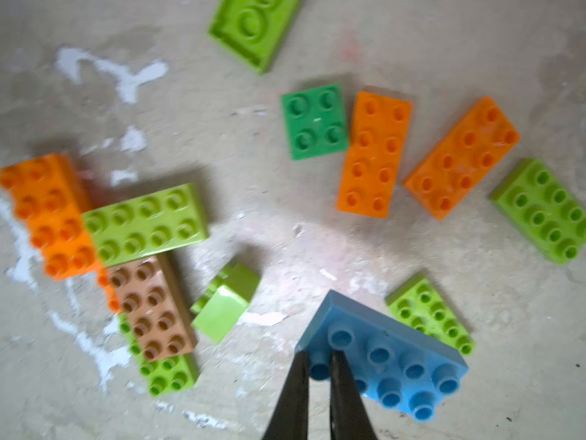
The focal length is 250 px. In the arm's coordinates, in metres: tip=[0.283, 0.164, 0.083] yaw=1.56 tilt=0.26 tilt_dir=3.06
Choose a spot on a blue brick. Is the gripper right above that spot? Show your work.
Blue brick: at (386, 359)
Going straight down, the gripper lands at: (316, 276)
Offset right in the image: about 0.025 m
Offset up in the image: about 0.005 m, after correcting for the viewing angle (in raw pixels, the point is below the landing spot)
Image right, in the arm's axes = (cos(yaw), sin(yaw)) = (cos(1.56), sin(1.56)) = (0.011, 1.000)
Image up, in the arm's axes = (-sin(yaw), cos(yaw)) = (-1.000, 0.011)
Move = offset right * image right + offset up * image up = 0.025 * (0.011, 1.000) + 0.005 * (-1.000, 0.011) = (-0.005, 0.025) m
Target = tip + move = (0.283, 0.164) + (-0.005, 0.025) = (0.278, 0.189) m
Distance to move = sqrt((-0.005)^2 + 0.025^2) = 0.025 m
Lined up (within 0.02 m)? 0.025 >= 0.02, so no
